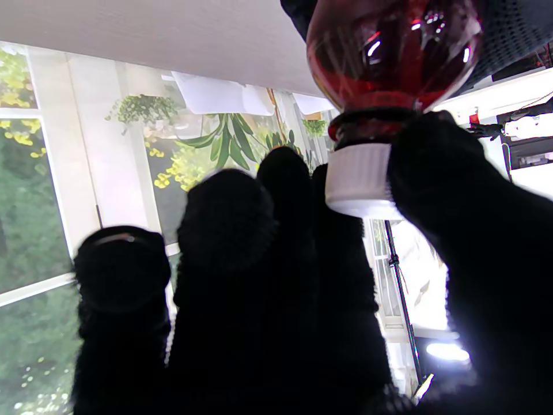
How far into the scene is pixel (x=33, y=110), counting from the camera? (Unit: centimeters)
36.0 cm from the camera.
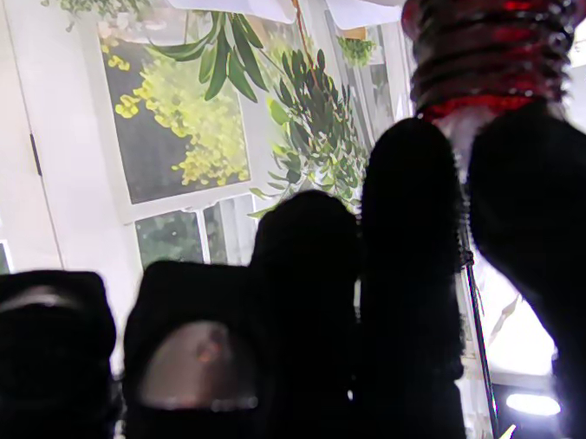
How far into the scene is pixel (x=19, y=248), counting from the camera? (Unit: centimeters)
40.3 cm from the camera.
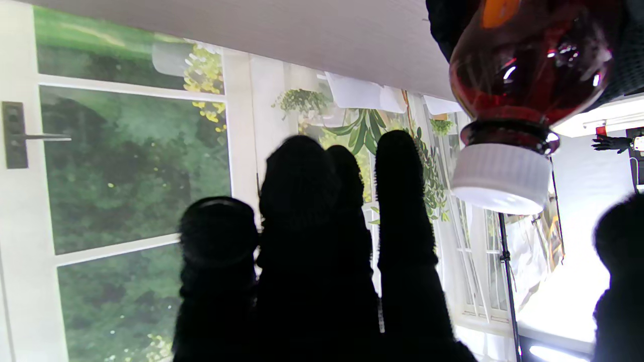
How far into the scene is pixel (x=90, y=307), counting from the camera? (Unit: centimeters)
33.4 cm from the camera.
